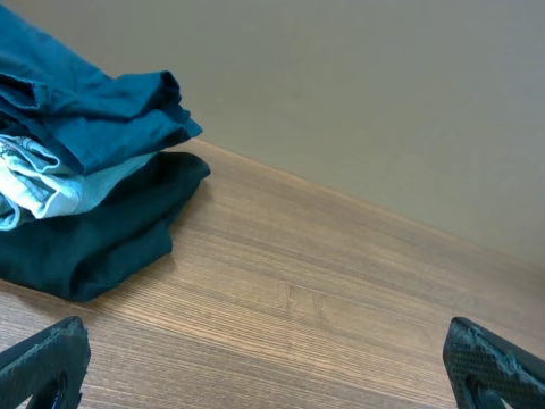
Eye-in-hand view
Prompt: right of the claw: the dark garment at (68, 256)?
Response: nope

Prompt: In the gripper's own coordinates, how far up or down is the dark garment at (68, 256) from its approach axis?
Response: 71 mm down

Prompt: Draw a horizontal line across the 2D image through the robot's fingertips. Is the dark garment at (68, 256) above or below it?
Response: above

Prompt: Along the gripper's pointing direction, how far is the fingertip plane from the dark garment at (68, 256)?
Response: 141 mm

